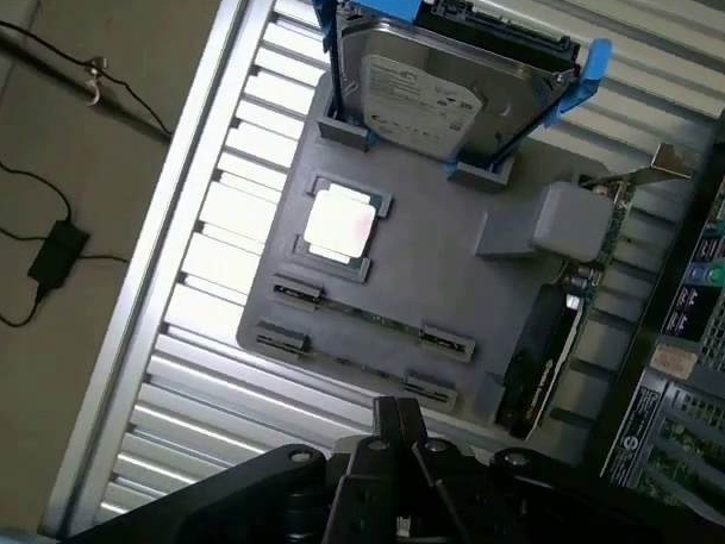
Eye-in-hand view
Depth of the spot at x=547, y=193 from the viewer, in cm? About 20.4 cm
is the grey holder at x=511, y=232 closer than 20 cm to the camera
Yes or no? No
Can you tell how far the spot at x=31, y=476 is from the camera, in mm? About 1232 mm
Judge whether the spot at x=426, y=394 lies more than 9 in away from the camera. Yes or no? Yes
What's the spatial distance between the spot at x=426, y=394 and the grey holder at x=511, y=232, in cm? About 12.7 cm
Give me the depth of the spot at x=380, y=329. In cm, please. About 33.7 cm
